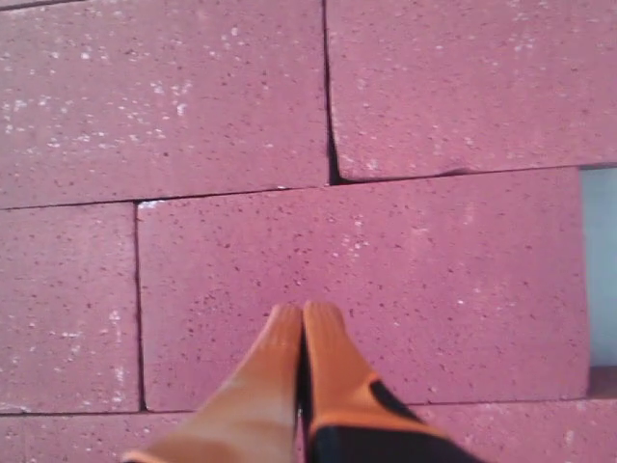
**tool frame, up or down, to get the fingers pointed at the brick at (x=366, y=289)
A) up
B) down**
B

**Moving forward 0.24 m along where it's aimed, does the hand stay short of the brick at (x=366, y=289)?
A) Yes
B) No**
B

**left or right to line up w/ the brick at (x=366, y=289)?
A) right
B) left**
A

